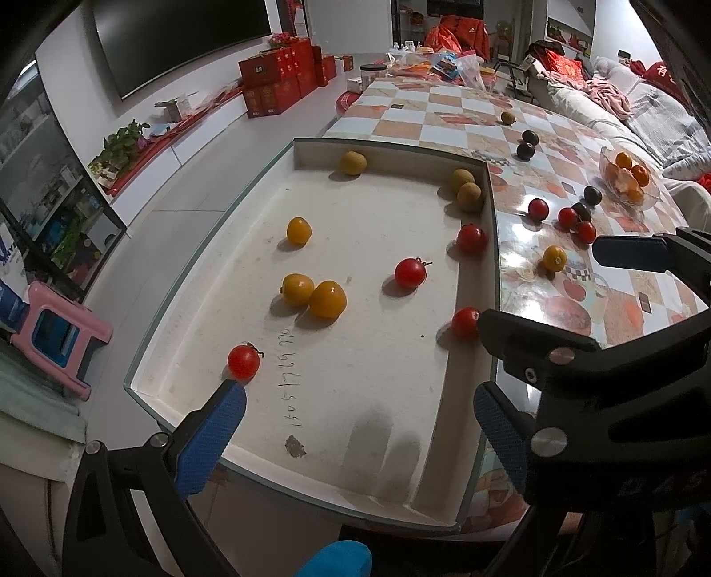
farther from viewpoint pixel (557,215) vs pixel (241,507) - Pixel (241,507)
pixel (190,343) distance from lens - 17 centimeters
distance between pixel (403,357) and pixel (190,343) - 15 centimeters
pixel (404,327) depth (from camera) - 17 centimeters
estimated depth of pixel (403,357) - 16 centimeters
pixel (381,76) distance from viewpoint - 71 centimeters
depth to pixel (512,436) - 7 centimeters
